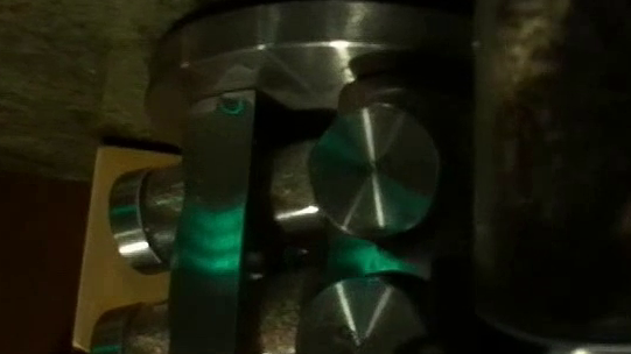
To fit around the metal cap located at 377,161, the fingers should spread 4.4 centimetres.
Looking through the camera, the metal cap located at 377,161 is about 27.7 centimetres away.
